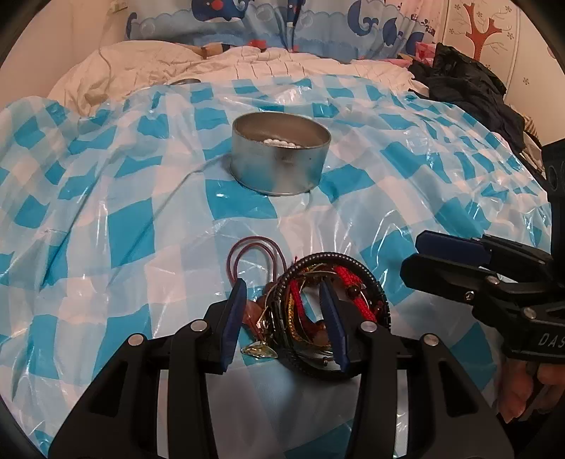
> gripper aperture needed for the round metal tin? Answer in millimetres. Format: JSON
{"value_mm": 88}
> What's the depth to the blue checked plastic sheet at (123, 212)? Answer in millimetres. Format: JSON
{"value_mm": 164}
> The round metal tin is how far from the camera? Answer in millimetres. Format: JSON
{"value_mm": 170}
